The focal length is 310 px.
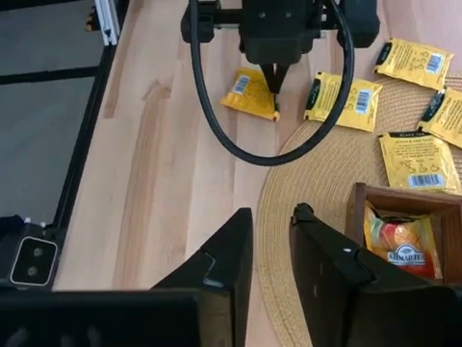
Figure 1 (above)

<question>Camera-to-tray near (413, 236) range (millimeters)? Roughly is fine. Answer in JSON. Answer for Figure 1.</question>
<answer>{"estimate_mm": 254}</answer>
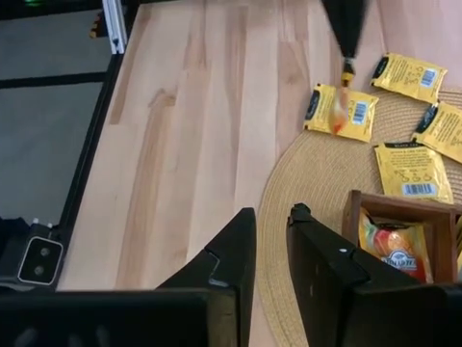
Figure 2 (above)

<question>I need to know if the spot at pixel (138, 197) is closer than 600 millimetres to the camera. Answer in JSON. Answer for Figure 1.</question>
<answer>{"estimate": true}</answer>
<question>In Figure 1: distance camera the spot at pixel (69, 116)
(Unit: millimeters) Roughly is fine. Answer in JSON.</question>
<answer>{"estimate_mm": 1604}</answer>
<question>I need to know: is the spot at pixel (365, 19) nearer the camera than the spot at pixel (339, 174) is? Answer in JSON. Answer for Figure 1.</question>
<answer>{"estimate": true}</answer>
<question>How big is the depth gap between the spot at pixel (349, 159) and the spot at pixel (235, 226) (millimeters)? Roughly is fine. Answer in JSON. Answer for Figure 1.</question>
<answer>{"estimate_mm": 232}</answer>
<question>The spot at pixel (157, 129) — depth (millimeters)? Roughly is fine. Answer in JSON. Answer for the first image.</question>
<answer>{"estimate_mm": 389}</answer>
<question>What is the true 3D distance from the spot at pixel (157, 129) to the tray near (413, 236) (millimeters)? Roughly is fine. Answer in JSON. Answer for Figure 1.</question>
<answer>{"estimate_mm": 297}</answer>
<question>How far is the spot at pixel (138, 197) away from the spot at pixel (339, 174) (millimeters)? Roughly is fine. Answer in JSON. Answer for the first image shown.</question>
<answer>{"estimate_mm": 219}</answer>
